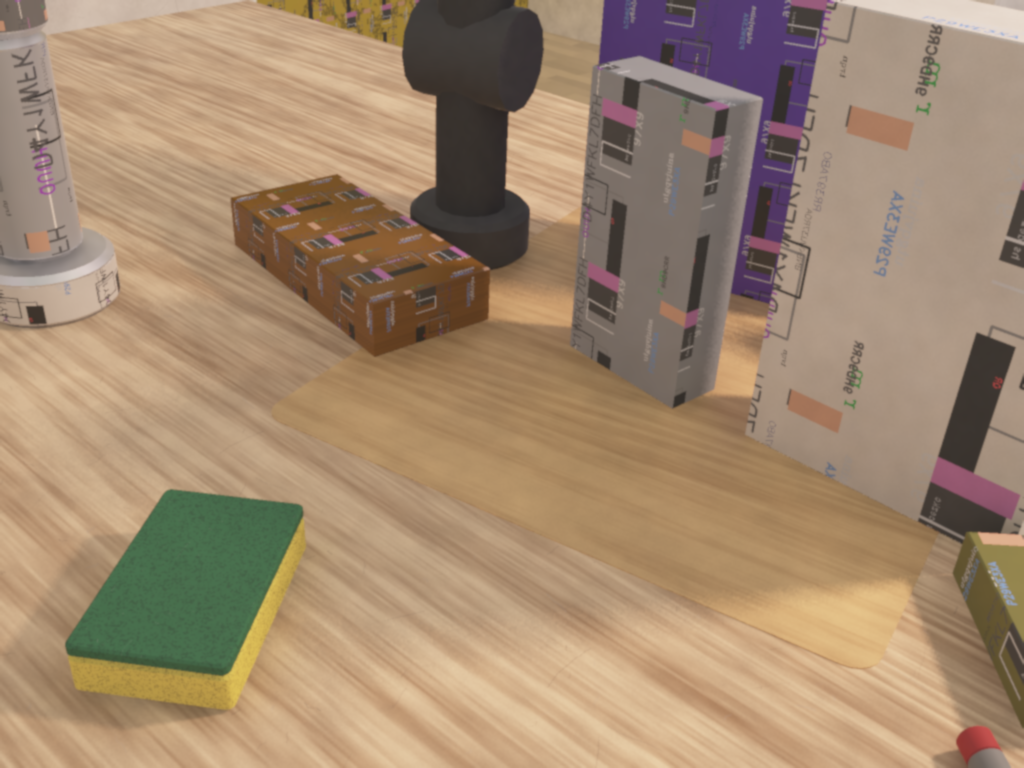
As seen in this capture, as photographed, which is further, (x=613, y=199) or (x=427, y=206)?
(x=427, y=206)

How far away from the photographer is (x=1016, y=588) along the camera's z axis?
1.520ft

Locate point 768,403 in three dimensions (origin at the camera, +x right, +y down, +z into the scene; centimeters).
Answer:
(13.7, 1.0, 57.9)

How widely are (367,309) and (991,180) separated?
0.34 meters

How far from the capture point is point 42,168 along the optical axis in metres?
0.64

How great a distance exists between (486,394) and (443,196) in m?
0.19

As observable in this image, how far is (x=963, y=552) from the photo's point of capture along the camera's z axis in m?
0.50

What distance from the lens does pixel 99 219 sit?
806 mm

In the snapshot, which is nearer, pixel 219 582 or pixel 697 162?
pixel 219 582

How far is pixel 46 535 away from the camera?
506mm

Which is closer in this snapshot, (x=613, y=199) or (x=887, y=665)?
(x=887, y=665)

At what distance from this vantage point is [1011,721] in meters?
0.43

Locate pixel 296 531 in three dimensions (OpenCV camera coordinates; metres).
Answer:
(-0.097, 0.066, 0.487)

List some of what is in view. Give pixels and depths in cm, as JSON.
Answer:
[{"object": "box", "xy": [660, 224], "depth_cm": 57.9}]

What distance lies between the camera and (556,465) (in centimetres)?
56.8

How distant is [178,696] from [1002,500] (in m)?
0.37

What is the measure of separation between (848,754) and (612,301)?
293mm

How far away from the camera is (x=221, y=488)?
0.54m
